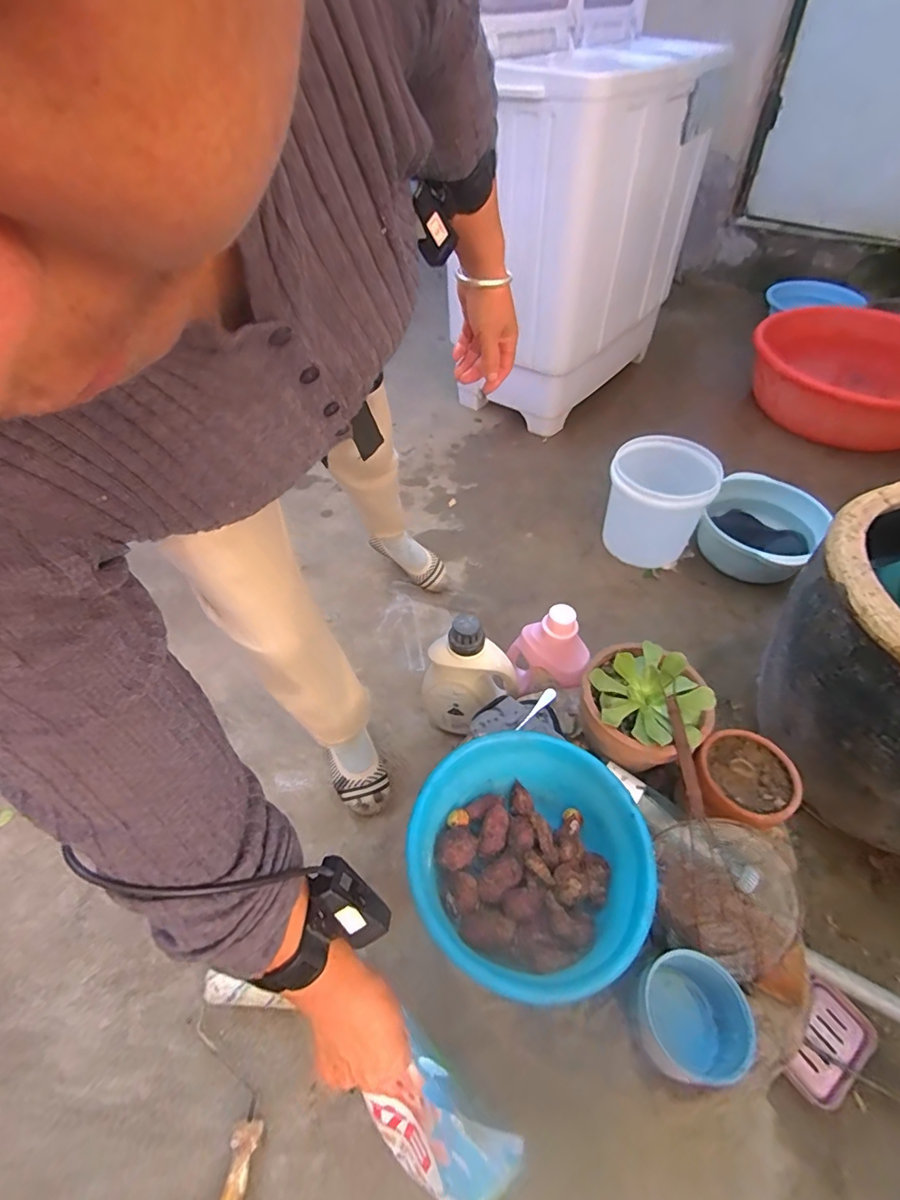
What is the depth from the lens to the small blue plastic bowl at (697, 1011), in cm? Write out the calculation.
Edge pixels: (695, 950), (695, 1086)
True size across the line of sight ≈ 14.8 cm
Apparent size = 1086 − 950 = 136 px
Focal length ≈ 520 px
Distance = focal length × true size ÷ apparent size = 520 × 14.8 ÷ 136 = 56.6 cm
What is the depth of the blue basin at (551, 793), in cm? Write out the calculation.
Edge pixels: (531, 731), (531, 1006)
True size across the line of sight ≈ 35.0 cm
Apparent size = 1006 − 731 = 275 px
Distance = focal length × true size ÷ apparent size = 520 × 35.0 ÷ 275 = 66.2 cm
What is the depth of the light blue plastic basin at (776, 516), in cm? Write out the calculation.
Edge pixels: (711, 502), (809, 559)
True size across the line of sight ≈ 30.0 cm
Apparent size = √((809 − 711)² + (559 − 502)²) = 113 px
Distance = focal length × true size ÷ apparent size = 520 × 30.0 ÷ 113 = 138.1 cm
